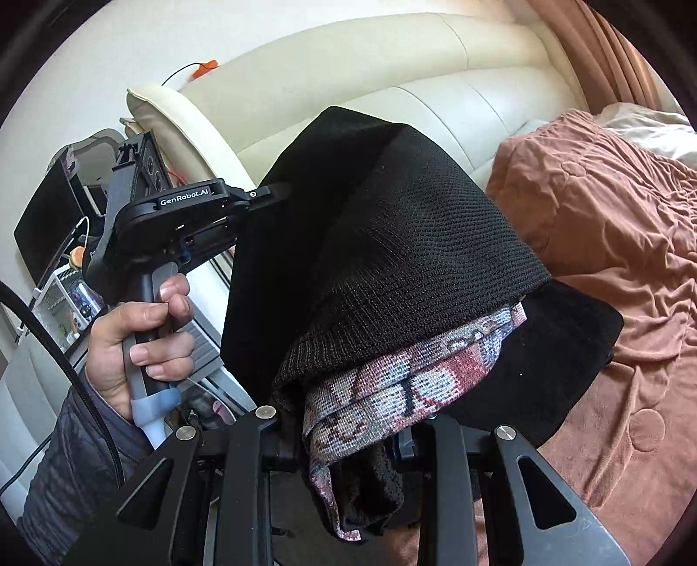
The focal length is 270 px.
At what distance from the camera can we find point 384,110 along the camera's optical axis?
0.490m

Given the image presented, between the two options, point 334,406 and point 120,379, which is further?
point 120,379

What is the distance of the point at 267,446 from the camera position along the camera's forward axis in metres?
0.075

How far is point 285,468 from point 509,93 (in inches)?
39.67

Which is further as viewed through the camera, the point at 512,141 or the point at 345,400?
the point at 512,141

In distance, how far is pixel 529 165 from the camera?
11.30 inches

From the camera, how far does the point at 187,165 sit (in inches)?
13.82

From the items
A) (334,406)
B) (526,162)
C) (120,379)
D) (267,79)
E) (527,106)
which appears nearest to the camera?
(334,406)

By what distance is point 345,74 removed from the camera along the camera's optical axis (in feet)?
1.517

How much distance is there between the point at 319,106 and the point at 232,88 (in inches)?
7.73

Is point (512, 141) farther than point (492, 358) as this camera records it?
Yes

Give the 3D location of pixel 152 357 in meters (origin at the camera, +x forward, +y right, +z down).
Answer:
(0.130, -0.116, 0.038)

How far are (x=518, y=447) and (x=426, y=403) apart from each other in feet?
0.114

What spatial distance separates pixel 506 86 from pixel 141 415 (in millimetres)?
1085

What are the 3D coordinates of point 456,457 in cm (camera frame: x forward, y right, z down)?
(6.3, 3.1, 4.6)

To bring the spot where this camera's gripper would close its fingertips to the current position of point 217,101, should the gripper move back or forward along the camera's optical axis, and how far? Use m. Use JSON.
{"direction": "forward", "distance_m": 0.287}

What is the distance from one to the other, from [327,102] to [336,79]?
74mm

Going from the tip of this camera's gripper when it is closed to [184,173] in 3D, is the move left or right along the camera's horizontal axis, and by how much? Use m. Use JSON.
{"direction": "left", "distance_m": 0.264}

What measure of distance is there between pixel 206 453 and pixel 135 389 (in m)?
0.104

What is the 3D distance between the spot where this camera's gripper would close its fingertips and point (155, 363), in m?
0.118

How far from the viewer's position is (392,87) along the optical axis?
0.493 metres

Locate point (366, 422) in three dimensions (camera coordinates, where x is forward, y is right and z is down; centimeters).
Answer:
(7.5, 0.6, 3.8)

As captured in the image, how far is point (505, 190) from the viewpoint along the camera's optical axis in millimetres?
324

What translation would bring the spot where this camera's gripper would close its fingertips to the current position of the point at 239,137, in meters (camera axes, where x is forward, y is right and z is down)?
(0.315, -0.212, -0.343)

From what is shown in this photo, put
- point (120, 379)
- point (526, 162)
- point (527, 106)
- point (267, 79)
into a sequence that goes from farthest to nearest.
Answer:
point (527, 106) > point (267, 79) > point (526, 162) > point (120, 379)

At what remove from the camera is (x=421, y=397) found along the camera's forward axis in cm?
7.7

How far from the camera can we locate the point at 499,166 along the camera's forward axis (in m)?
0.335
